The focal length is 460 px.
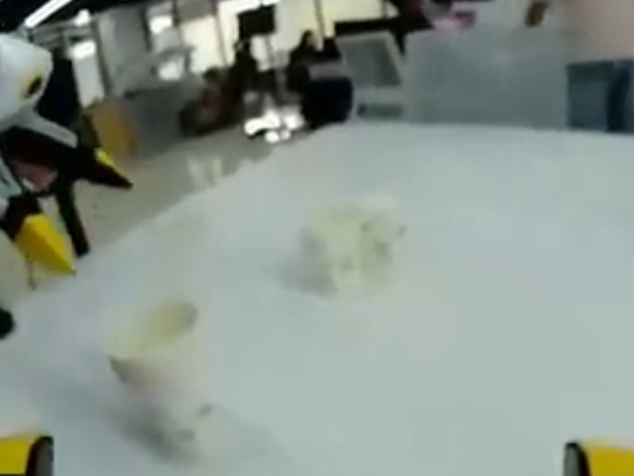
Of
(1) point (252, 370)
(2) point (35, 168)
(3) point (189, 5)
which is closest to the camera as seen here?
(2) point (35, 168)

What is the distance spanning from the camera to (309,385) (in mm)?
376

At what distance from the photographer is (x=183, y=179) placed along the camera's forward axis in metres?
4.371

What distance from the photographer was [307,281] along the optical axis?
54.1 centimetres

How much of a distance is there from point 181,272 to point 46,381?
0.246 metres

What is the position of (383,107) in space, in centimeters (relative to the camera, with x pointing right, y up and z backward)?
(35.6, 69.6, -238.6)

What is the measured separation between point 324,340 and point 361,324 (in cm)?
4.1

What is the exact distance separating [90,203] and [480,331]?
14.673 ft

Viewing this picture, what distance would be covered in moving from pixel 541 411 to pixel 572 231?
0.333m

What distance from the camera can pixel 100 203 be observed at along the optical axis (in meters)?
4.110

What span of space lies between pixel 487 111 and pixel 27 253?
3.647ft

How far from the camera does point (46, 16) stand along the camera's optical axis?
504.4 cm

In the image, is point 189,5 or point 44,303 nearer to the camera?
point 44,303

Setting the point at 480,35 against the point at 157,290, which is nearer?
the point at 157,290

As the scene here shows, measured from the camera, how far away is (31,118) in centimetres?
32.6

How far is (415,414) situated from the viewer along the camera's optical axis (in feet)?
1.077

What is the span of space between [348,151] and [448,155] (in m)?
0.246

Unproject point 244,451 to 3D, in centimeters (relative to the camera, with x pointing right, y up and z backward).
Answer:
(-5.4, -15.9, -31.7)

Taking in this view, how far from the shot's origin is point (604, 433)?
26.6 centimetres

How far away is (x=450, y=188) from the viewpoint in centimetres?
75.0

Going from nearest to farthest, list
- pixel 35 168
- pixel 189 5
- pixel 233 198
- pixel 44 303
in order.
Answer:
pixel 35 168 → pixel 44 303 → pixel 233 198 → pixel 189 5

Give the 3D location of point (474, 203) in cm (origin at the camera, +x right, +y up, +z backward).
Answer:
(24.3, 5.4, -68.3)

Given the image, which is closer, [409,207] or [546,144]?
[409,207]
